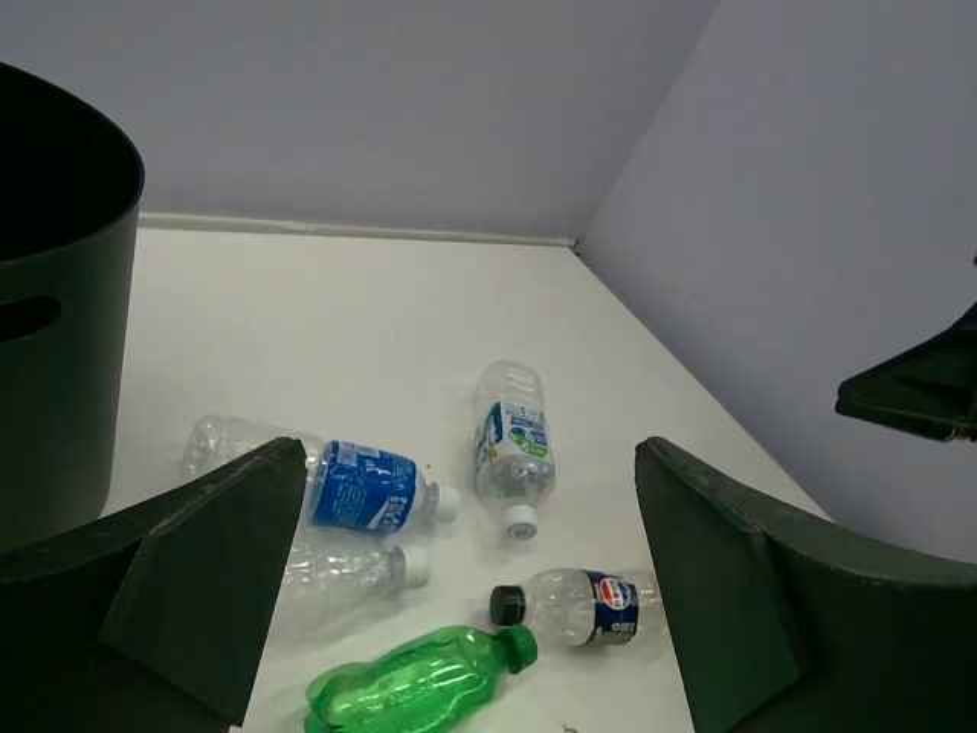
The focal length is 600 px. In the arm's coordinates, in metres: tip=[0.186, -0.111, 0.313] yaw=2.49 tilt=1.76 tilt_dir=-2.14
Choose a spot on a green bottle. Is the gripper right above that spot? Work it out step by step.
Green bottle: pixel (429, 683)
Where the gripper would land: below the picture
Error right in the picture ~ 0.076 m
Error up in the picture ~ 0.058 m
Picture right, in the arm's axes = (cos(yaw), sin(yaw)) = (cos(2.49), sin(2.49)) = (-0.795, 0.606)
Picture up, in the arm's axes = (-sin(yaw), cos(yaw)) = (-0.606, -0.795)
Move = error right * picture right + error up * picture up = 0.076 * (-0.795, 0.606) + 0.058 * (-0.606, -0.795) = (-0.096, 0.000) m
New position = tip + move = (0.186, -0.111) + (-0.096, 0.000) = (0.090, -0.111) m
Length of the move = sqrt((-0.096)**2 + 0.000**2) = 0.096 m
Lined up (within 0.02 m)? 0.096 >= 0.02, so no
